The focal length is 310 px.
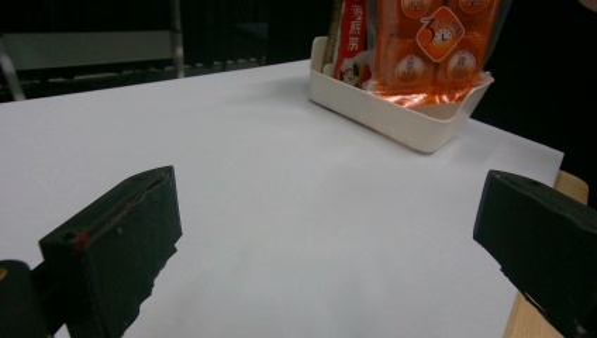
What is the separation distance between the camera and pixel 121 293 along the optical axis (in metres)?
0.062

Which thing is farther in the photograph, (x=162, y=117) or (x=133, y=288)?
(x=162, y=117)

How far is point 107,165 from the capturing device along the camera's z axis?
28.3cm

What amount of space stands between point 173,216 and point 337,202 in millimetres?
222

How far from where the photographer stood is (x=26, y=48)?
51.51 inches

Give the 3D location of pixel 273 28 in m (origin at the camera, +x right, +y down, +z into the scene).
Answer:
(-0.120, -0.677, 1.468)

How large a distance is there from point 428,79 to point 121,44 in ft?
5.542

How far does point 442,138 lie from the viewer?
15.10 inches

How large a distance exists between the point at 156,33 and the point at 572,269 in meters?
1.953

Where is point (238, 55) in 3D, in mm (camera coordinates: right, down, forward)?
(-520, -985, 2642)

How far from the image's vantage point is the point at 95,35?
4.816ft

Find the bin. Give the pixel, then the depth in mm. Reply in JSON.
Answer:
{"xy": [393, 117], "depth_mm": 395}

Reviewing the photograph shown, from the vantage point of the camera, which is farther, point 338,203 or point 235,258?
point 338,203

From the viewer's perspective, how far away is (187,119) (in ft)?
1.252

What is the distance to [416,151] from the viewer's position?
0.402 metres

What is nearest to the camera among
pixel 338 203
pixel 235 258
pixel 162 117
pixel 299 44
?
pixel 235 258

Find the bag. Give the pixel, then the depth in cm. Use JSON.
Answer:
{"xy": [430, 42], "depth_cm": 36.8}

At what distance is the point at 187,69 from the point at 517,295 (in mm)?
2521

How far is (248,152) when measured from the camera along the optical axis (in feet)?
1.111
